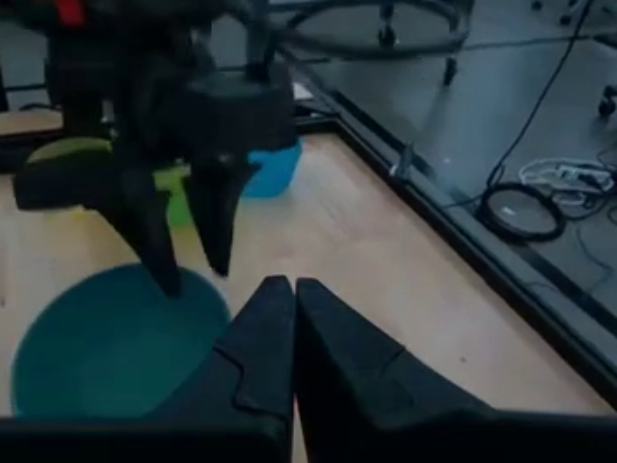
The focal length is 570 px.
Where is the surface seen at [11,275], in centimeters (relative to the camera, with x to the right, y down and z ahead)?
(-29.9, 4.5, 53.9)

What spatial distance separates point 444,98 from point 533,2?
233.1 centimetres

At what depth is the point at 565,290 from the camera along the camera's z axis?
1.812m

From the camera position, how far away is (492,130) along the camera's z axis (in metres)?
2.765

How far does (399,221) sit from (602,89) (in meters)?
3.077

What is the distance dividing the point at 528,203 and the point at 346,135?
5.045 feet

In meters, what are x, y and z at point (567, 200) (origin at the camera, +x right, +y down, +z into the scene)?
(0.950, -0.121, 2.248)

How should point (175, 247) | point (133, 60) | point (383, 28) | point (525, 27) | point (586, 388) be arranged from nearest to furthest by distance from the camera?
point (133, 60) → point (586, 388) → point (175, 247) → point (383, 28) → point (525, 27)

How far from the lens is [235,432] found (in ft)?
0.118

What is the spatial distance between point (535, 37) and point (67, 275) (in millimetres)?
4100

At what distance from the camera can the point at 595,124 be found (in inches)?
114.38

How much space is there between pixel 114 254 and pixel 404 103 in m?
2.531

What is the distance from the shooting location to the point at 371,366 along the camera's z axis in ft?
0.236

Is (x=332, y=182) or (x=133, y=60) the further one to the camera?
(x=332, y=182)

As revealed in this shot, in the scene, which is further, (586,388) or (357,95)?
(357,95)

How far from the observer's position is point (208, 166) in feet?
1.119

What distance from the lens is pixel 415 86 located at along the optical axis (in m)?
3.113

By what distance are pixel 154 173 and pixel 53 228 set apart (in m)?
0.330

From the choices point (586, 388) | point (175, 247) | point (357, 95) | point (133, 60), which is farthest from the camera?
point (357, 95)

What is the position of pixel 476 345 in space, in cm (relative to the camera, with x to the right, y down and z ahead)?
(15.1, 10.3, 54.9)

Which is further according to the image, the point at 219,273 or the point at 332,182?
the point at 332,182

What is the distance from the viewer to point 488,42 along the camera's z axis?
3.821 m

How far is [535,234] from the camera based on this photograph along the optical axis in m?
2.030
